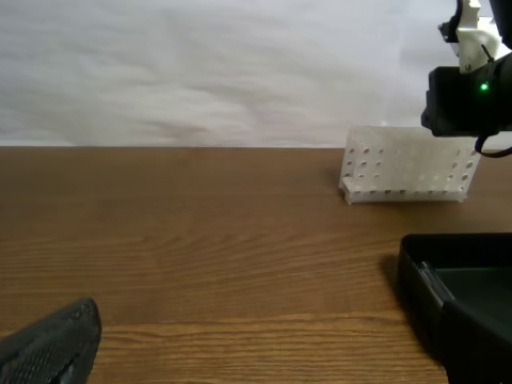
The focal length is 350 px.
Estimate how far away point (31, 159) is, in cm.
54.8
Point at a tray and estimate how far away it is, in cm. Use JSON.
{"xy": [509, 299], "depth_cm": 33.6}
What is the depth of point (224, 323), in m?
0.298
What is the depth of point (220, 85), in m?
0.574
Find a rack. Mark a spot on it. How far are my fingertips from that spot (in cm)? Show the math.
Where the fingertips would meet: pixel (267, 320), depth: about 9.7 cm
Rack: pixel (408, 165), depth: about 46.8 cm
Ahead = object depth - fingertip depth = 46.8 - 9.7 = 37.1 cm
Right of the fingertips: about 19.1 cm
Down from the fingertips: about -7.2 cm
Total distance = sqrt(ahead^2 + right^2 + down^2) = sqrt(37.1^2 + 19.1^2 + (-7.2)^2) = 42.3 cm
